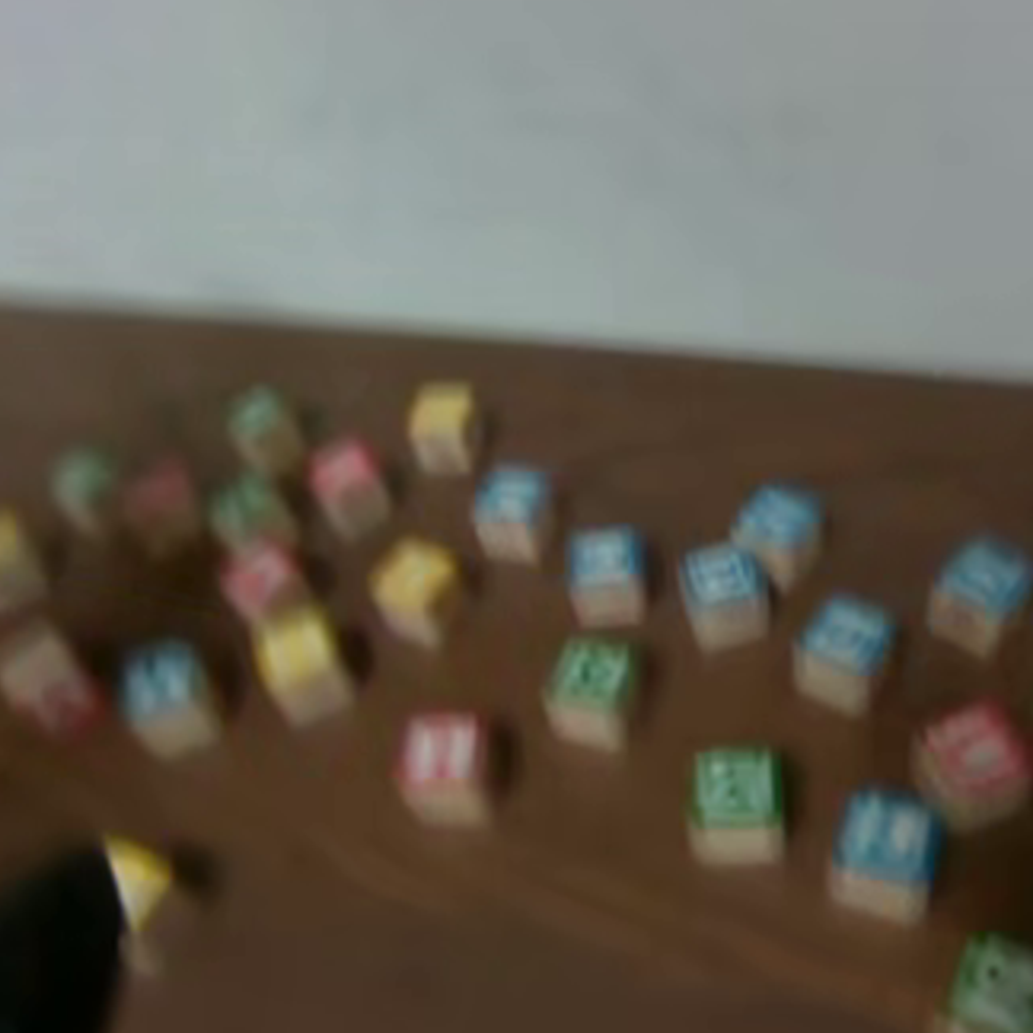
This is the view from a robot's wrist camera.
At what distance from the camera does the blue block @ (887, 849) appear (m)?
Close to 0.366 m.
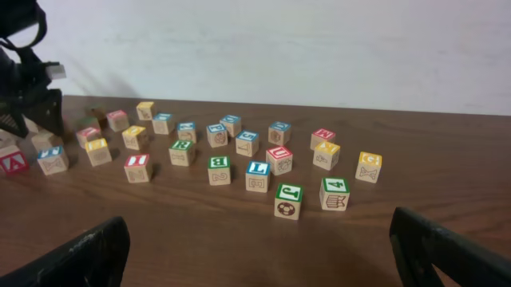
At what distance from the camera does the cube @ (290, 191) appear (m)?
Close to 0.316 m.
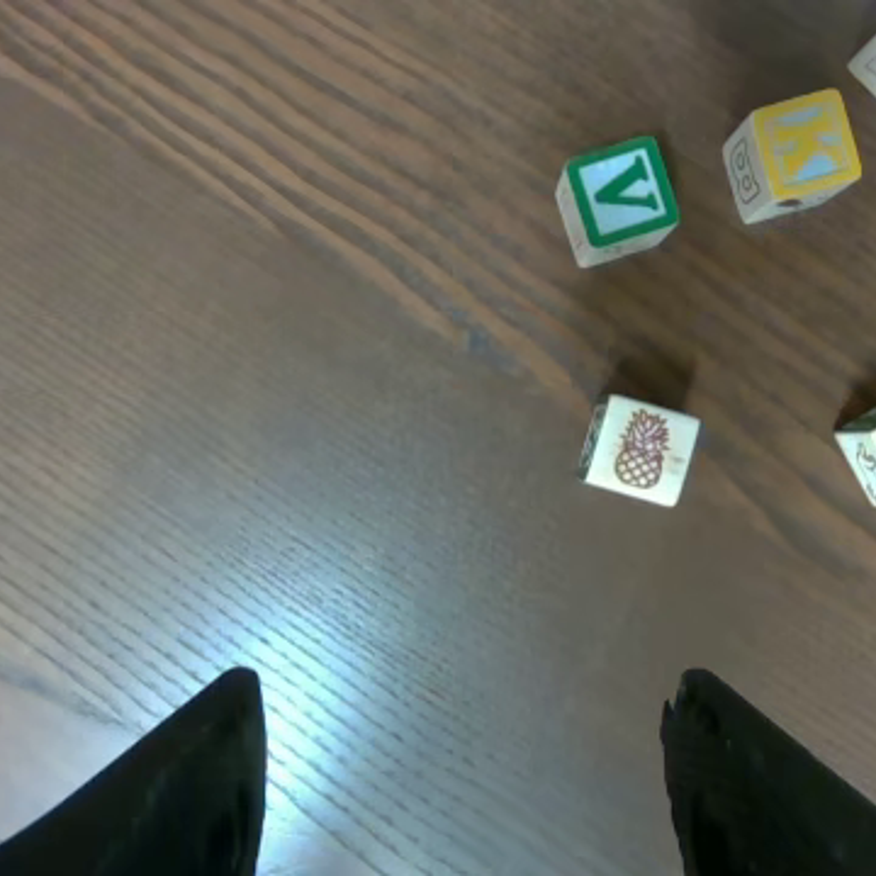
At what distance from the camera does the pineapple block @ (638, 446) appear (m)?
Close to 0.252 m.
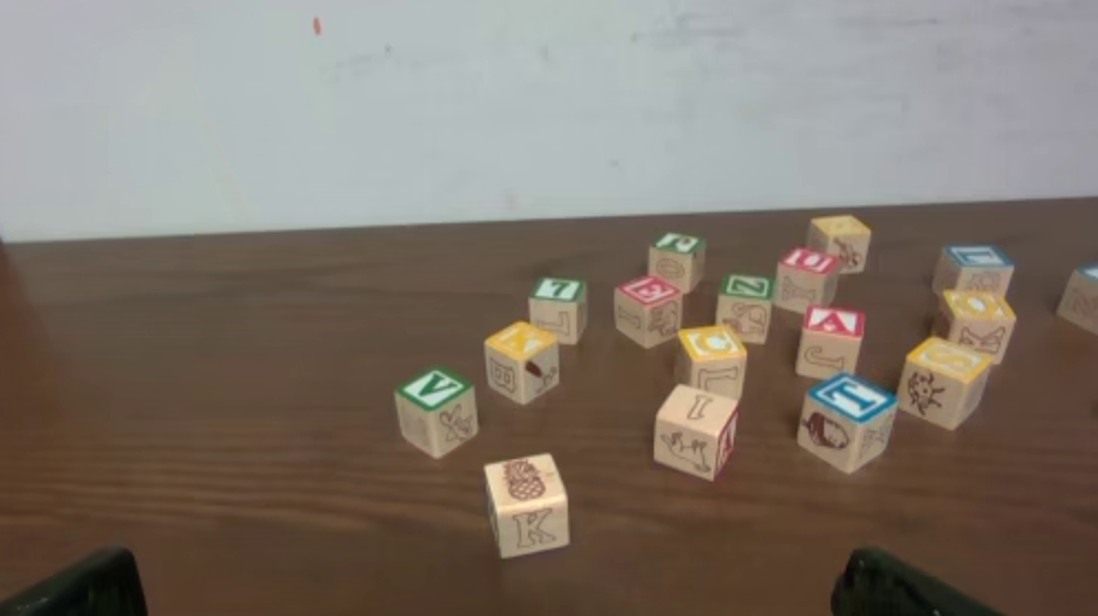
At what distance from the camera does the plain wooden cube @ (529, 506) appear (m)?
Close to 0.291 m.
